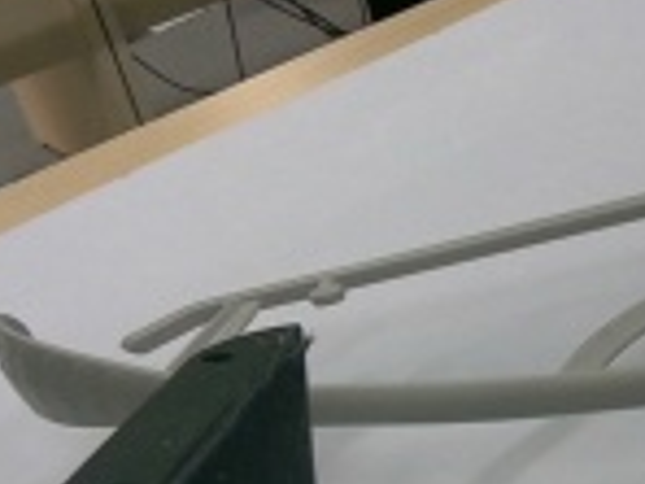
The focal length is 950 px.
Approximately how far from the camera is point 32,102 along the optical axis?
2103 millimetres

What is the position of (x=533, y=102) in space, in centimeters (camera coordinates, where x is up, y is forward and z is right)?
(6.9, 45.8, 10.3)

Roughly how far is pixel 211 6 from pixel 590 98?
5.009ft

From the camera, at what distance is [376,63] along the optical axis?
1.768ft

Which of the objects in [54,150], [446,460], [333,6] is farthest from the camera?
[54,150]

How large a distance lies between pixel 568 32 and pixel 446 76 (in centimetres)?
7.8

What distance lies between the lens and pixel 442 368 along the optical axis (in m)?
0.308

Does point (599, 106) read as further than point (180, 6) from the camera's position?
No

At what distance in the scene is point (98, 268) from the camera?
415mm

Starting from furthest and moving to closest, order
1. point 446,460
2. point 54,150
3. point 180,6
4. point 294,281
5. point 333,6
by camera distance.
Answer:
point 54,150, point 333,6, point 180,6, point 294,281, point 446,460

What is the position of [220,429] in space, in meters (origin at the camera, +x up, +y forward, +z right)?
(-0.016, 0.081, -0.008)

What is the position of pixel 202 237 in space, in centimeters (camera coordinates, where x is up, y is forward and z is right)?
(0.1, 41.7, -4.7)

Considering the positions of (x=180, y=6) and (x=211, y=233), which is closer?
(x=211, y=233)

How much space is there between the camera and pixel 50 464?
0.316 meters

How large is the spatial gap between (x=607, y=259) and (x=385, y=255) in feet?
0.286

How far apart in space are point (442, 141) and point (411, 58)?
10.5cm

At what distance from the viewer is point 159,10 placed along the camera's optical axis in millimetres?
1750

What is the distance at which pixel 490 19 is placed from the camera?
56.0 centimetres

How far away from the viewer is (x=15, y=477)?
315 millimetres

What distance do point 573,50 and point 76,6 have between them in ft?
4.338

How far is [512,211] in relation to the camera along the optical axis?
14.93 inches

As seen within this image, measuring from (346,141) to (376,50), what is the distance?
0.539ft
